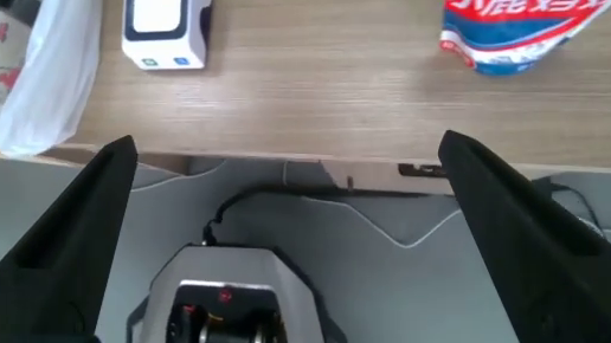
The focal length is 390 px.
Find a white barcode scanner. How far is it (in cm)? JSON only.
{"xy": [165, 14], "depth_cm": 45.9}
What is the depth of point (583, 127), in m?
0.384
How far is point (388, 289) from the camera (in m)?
1.080
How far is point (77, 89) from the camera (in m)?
0.524
